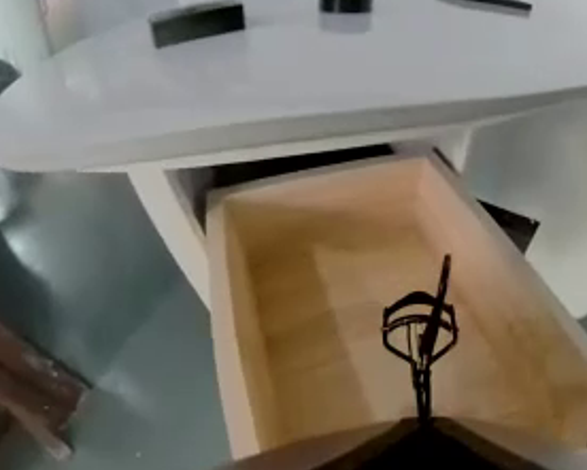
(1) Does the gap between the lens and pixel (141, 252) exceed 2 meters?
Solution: No.
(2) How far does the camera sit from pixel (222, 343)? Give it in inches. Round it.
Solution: 8 inches.
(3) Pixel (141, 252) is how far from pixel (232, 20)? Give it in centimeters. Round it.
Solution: 123 centimeters.
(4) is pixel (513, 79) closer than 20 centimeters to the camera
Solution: Yes.
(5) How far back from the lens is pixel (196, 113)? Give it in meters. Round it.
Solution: 0.11 meters.
